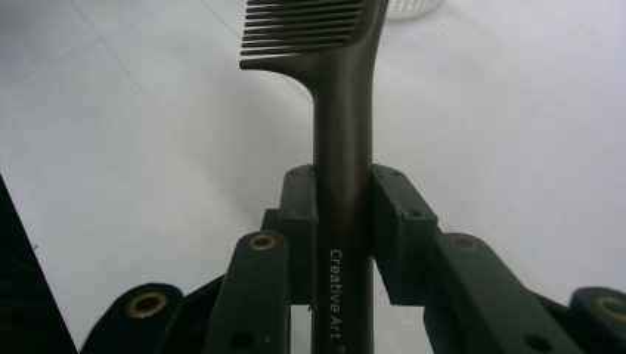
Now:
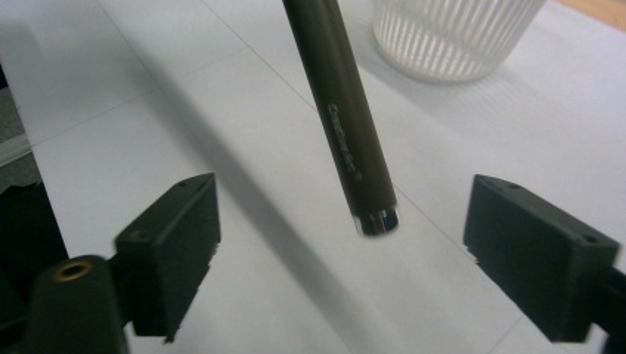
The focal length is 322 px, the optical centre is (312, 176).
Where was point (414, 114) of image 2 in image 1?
hidden
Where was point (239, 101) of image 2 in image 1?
[183, 48]
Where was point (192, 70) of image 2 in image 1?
[136, 20]
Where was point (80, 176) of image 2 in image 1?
[23, 128]
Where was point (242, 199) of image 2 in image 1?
[185, 141]
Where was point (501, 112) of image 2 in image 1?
[442, 47]
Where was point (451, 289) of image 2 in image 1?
hidden
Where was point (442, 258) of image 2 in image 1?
hidden
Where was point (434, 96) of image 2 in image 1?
hidden
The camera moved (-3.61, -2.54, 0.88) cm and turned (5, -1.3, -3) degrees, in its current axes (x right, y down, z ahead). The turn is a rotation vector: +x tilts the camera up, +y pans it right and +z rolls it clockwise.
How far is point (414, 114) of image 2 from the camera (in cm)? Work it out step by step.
Same point in image 1: hidden, so can't triangulate
Depth by eye ≈ 26.3 cm
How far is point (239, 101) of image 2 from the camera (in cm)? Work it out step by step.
Same point in image 1: (183, 48)
Lens distortion: small
Corrected for the turn = (183, 48) rotated by (-5, 1.3, 3) degrees = (201, 74)
Shift in x = 201 − 239 = -38 px
Pixels from centre = 201 − 312 = -111 px
Depth = (focal length × move right − pixels from centre × move ahead) ÷ shift = (322 × (-3.61) − (-111) × 0.88) ÷ (-38) = (-1162.42 − (-97.68)) ÷ (-38) = -1064.74 ÷ (-38) = 28.0 cm
